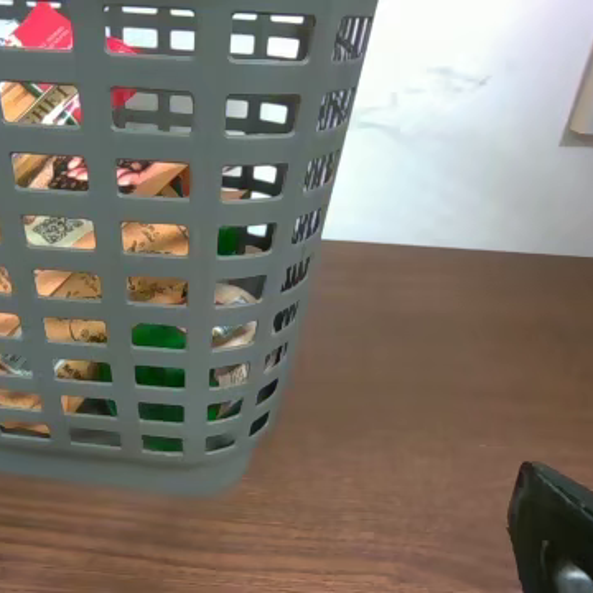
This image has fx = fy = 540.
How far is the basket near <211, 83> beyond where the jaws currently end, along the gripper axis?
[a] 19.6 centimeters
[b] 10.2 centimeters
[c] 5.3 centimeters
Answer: b
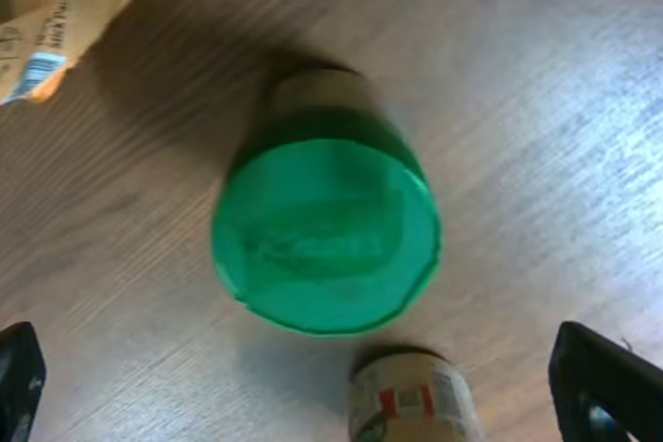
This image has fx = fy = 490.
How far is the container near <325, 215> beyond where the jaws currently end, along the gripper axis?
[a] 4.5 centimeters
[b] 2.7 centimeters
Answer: a
